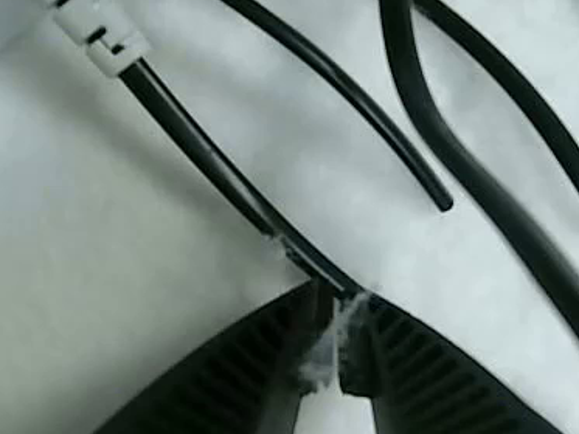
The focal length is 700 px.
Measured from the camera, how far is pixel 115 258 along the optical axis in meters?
0.137

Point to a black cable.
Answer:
(197, 157)

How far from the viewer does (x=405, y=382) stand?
10.4 cm

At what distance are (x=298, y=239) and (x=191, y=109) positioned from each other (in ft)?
0.111

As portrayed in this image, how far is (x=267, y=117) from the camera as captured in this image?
13.8 cm

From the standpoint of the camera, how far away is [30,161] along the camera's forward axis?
0.457 ft

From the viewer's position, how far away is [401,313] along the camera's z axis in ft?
0.393

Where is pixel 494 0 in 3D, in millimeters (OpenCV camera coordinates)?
(41, -43, 136)

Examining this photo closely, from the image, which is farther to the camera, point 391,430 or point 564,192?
point 564,192

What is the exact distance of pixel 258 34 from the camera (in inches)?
5.46

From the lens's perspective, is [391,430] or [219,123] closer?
[391,430]

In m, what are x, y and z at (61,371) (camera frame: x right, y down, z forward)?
(-0.042, 0.029, 0.136)

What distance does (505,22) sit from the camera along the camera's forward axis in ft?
0.446

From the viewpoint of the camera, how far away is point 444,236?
134 millimetres

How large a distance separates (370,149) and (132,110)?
46mm

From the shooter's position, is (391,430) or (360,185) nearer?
(391,430)

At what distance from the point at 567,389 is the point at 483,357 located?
0.69 inches

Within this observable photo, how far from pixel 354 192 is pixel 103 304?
0.052m
